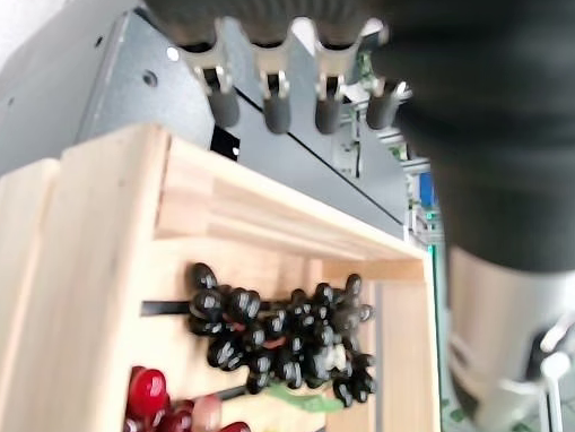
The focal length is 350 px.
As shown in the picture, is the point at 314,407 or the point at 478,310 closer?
the point at 478,310

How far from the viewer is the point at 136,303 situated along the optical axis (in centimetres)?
9.7

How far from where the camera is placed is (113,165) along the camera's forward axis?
115mm

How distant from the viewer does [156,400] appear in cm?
21.0

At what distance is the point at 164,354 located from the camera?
9.57 inches

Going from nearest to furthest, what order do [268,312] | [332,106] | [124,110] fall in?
1. [332,106]
2. [124,110]
3. [268,312]

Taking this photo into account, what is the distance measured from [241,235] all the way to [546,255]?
0.23 meters

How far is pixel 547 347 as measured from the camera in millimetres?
71

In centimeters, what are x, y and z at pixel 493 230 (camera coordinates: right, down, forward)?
(3.7, 0.3, 6.1)

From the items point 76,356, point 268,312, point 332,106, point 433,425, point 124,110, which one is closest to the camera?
point 76,356

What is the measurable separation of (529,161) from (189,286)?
252mm

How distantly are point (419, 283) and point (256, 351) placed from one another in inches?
7.63

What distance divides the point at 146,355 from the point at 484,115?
0.24 metres

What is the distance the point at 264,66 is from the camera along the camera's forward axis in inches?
5.18

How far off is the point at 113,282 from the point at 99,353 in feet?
0.06

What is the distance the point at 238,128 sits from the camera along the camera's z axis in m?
0.35

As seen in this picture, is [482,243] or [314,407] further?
[314,407]

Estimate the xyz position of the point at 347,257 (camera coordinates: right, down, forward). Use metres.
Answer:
(0.065, 0.045, 0.376)

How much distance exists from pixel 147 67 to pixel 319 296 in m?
0.23

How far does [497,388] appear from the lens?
3.27 inches

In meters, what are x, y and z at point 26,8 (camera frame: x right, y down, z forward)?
(-0.409, -0.327, 0.605)

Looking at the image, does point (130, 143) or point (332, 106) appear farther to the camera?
point (332, 106)

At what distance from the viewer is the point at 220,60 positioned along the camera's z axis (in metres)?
0.12
